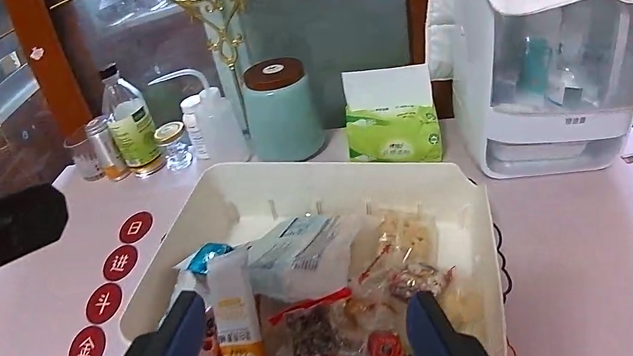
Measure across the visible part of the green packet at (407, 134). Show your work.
Actual size ~ 12.7 cm
Edges: (347, 137), (441, 133)
Apparent size = sqrt((441 - 347)**2 + (137 - 133)**2) = 94 px
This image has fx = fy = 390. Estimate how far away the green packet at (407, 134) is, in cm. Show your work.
Distance from the camera = focal length * actual size / apparent size = 390 * 12.7 / 94 = 52.7 cm
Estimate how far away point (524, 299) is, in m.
0.346
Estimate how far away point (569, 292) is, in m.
0.337
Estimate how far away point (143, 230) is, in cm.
52.9
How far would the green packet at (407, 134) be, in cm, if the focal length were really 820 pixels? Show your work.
Distance from the camera = focal length * actual size / apparent size = 820 * 12.7 / 94 = 110.8 cm
